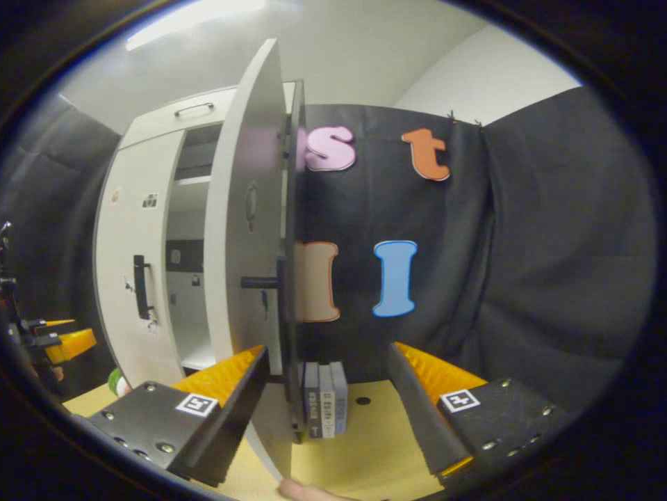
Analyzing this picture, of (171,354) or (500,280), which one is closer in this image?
(171,354)

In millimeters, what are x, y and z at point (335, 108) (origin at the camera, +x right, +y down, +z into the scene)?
(12, -659, 745)

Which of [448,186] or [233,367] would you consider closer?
[233,367]

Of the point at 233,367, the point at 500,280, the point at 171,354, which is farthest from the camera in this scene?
the point at 500,280

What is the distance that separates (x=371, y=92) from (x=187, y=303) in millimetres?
2371

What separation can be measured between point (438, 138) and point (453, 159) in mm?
122

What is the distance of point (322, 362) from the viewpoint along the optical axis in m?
0.75

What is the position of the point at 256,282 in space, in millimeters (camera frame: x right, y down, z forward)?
(-55, 26, 152)

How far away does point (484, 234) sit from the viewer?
73.2cm

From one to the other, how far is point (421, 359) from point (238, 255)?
0.14 metres

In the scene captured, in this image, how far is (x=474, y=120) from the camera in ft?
2.51

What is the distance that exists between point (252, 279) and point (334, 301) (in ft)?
2.04

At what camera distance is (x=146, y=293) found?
0.33 metres

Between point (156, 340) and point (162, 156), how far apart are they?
0.47 meters

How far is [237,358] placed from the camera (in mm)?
115

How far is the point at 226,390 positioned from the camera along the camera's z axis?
0.260 ft

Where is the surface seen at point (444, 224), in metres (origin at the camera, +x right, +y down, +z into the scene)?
(0.411, -0.111, 0.750)

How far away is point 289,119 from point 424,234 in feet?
1.98

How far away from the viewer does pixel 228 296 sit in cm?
11.8

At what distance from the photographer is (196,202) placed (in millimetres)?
491

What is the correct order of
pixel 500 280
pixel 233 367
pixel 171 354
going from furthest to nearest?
pixel 500 280 > pixel 171 354 > pixel 233 367

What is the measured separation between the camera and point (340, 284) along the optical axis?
2.436 feet
